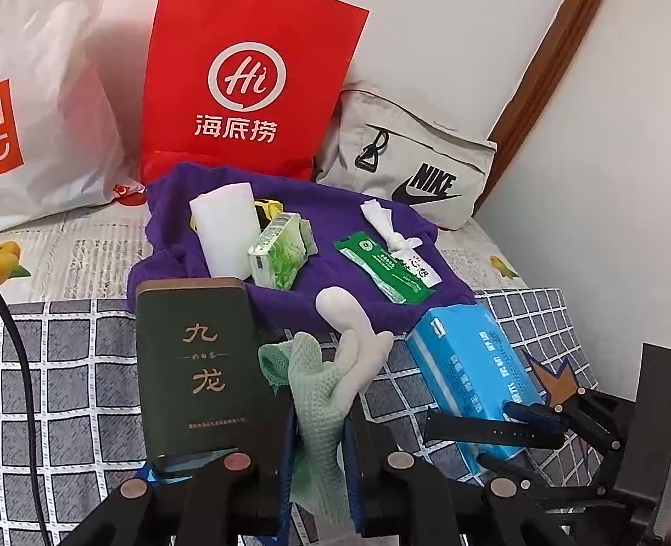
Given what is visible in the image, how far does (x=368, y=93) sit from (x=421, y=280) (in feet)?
0.877

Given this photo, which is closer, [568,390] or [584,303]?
[568,390]

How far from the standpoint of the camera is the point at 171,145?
1.147ft

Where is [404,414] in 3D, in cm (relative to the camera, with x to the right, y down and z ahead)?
(6.2, 12.2, 27.4)

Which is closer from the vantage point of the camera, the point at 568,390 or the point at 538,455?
the point at 538,455

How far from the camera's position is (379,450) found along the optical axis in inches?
3.09

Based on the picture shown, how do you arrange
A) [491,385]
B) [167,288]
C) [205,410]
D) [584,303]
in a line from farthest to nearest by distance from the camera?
[584,303] → [491,385] → [167,288] → [205,410]

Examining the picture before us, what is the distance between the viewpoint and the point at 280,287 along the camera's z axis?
29.0cm

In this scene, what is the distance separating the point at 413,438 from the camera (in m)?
0.260

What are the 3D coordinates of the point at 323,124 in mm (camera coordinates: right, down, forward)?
(-13, -186, 395)

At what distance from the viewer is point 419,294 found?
1.236 ft

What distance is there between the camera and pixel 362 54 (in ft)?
1.535

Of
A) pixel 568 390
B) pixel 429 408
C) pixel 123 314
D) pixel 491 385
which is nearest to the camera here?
pixel 123 314

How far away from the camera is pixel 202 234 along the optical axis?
269mm

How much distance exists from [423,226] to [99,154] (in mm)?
418

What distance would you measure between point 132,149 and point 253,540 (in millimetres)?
441

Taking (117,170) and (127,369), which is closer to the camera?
(127,369)

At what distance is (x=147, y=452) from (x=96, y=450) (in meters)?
0.066

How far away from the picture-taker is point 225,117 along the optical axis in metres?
0.348

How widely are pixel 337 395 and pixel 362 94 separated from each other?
1.417 feet

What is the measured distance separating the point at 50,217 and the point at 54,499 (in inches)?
11.78

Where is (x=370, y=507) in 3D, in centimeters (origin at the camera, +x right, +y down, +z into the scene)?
(0.8, 5.0, 6.0)

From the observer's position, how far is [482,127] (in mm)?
688
